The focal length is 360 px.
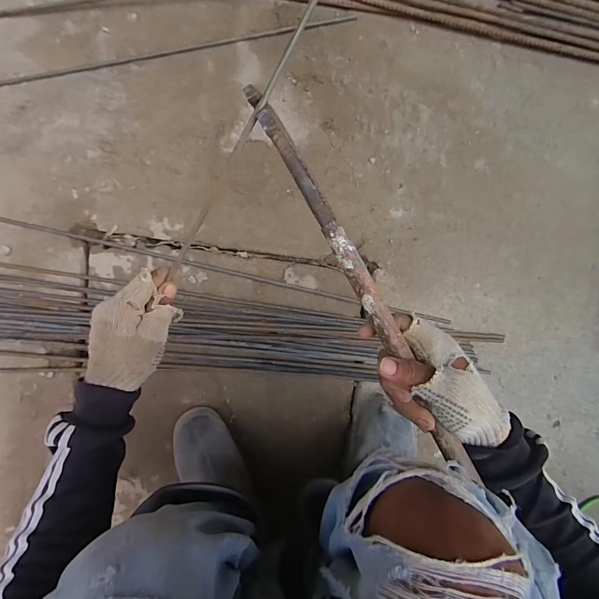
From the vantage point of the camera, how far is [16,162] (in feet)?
2.008

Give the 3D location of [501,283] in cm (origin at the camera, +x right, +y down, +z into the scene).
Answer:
(35.9, -2.8, 64.1)

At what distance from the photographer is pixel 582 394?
2.088 feet

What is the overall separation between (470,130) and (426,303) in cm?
31.5

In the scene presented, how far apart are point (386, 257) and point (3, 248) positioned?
651mm

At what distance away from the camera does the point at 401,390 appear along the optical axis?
1.076 feet

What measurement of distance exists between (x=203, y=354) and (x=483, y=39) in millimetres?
734

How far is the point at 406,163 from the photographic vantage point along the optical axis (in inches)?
25.18

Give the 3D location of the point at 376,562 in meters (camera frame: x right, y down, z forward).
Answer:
(0.044, 0.151, 0.208)

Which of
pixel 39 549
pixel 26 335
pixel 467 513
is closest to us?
pixel 467 513

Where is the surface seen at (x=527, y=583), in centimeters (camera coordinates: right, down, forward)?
(12.4, 15.4, 19.6)

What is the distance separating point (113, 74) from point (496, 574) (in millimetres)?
798

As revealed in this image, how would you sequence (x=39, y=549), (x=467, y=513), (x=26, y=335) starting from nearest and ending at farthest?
(x=467, y=513) → (x=39, y=549) → (x=26, y=335)

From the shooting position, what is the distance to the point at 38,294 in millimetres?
609

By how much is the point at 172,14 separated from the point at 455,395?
0.740 metres

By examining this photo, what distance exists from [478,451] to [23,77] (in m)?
0.864

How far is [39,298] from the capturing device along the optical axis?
1.997 feet

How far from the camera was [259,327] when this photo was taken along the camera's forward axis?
617mm

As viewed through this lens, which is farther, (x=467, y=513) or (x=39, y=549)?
(x=39, y=549)

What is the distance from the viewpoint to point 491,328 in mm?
637

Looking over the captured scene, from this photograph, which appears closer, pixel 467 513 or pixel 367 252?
pixel 467 513

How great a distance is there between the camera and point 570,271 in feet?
2.088

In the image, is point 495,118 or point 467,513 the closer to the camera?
point 467,513
